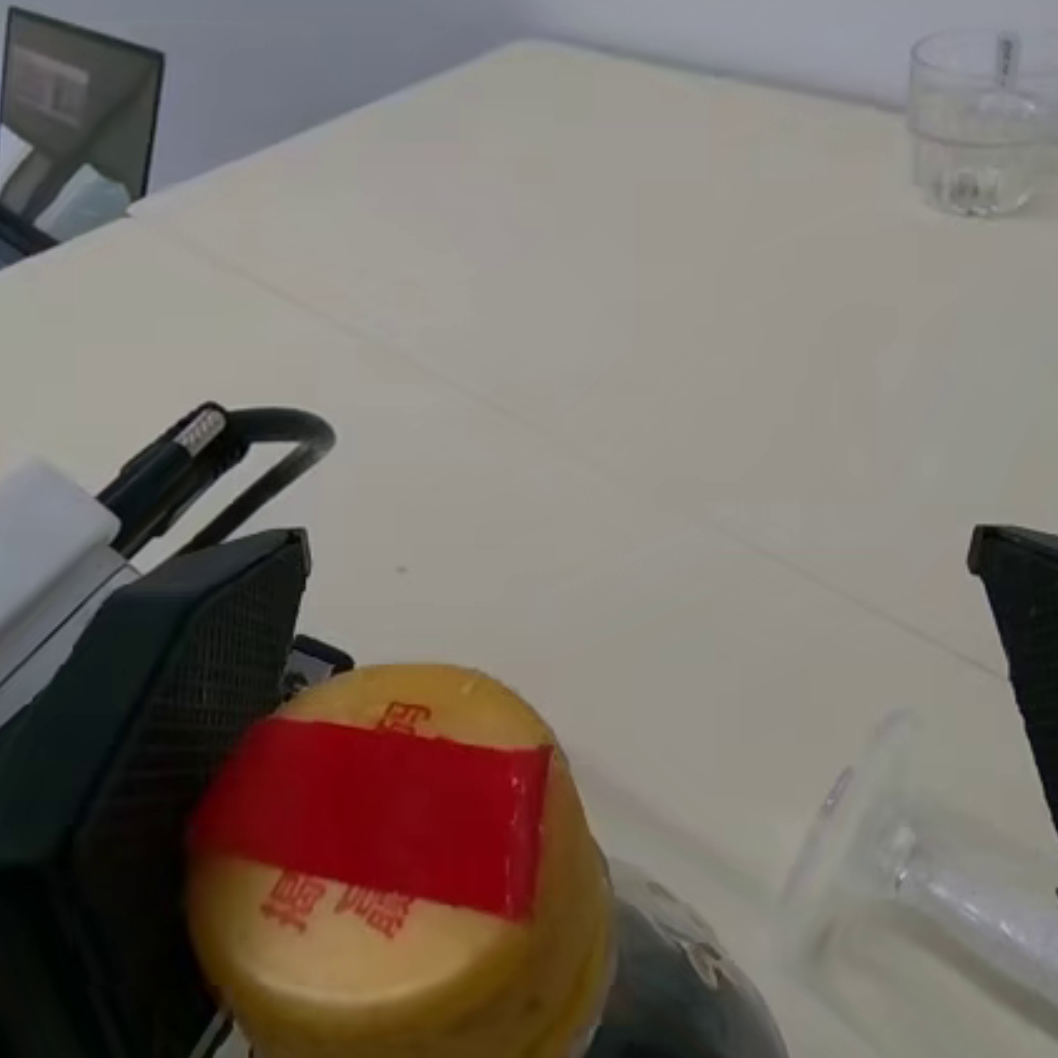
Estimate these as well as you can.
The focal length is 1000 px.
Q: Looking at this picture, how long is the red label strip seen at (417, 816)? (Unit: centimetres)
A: about 2.4cm
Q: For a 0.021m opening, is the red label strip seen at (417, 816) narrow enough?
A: yes
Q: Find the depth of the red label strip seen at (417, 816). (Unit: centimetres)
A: about 7.0cm
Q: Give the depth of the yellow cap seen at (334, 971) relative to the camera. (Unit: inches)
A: about 2.6in
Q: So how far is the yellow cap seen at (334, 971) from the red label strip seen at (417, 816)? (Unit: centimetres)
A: about 1.1cm
